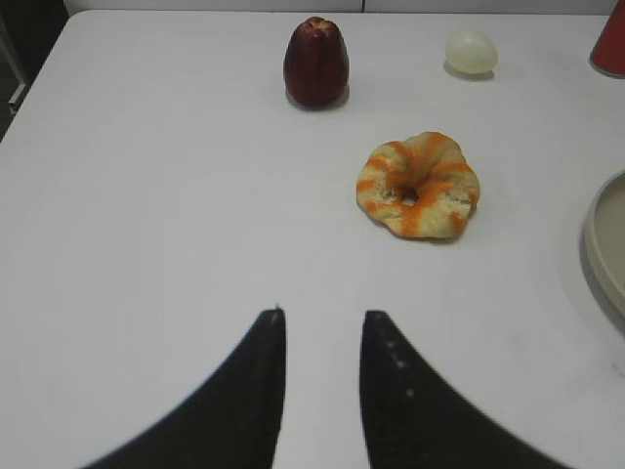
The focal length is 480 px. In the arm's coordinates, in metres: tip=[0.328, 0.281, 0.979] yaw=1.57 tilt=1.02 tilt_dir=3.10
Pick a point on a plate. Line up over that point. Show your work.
Plate: at (607, 245)
Where the gripper would land: below the picture
Error right in the picture ≈ 0.240 m
Error up in the picture ≈ 0.170 m
Picture right, in the arm's axes = (cos(yaw), sin(yaw)) = (cos(1.57), sin(1.57)) = (0.001, 1.000)
Picture up, in the arm's axes = (-sin(yaw), cos(yaw)) = (-1.000, 0.001)
Move = error right × picture right + error up × picture up = 0.240 × (0.001, 1.000) + 0.170 × (-1.000, 0.001) = (-0.170, 0.240) m
Goal = tip + move = (0.328, 0.281) + (-0.170, 0.240) = (0.158, 0.521) m
Distance to move = √((-0.170)² + 0.240²) = 0.294 m
Lined up before moving (within 0.02 m)? 0.294 ≥ 0.02, so no
